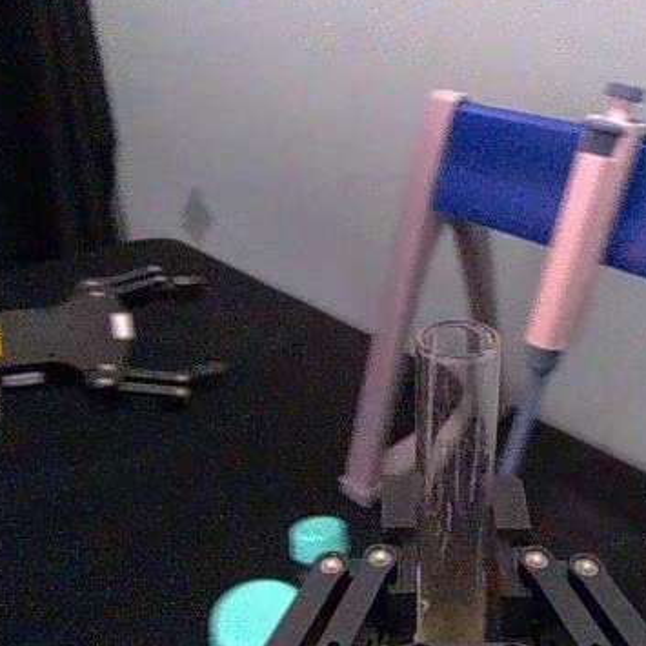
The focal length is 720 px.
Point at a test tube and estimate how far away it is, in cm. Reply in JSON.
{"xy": [457, 519], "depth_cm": 14.1}
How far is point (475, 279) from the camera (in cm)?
51.9
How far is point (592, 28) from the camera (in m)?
0.48
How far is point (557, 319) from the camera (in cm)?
36.1
